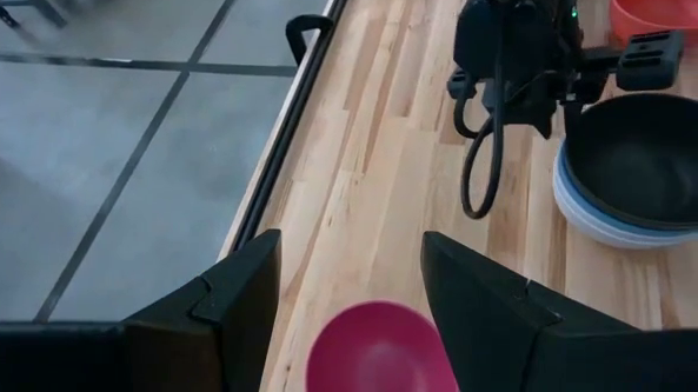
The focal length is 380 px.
The black bowl @ (631,161) has a depth from the camera of 40.8 cm.
In the pointing direction, the distance still to close between the jaws and the red bowl @ (377,351) is 23.5 cm.
The sideways and vertical offset from the gripper's axis to the red bowl @ (377,351) is 4.8 cm right and 26.1 cm down.
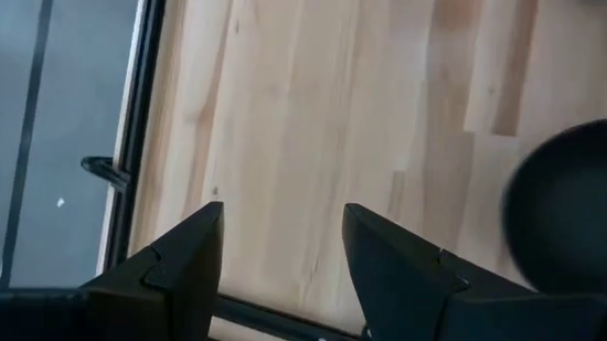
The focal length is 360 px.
The black bowl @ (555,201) has a depth from the camera of 29.3 cm.
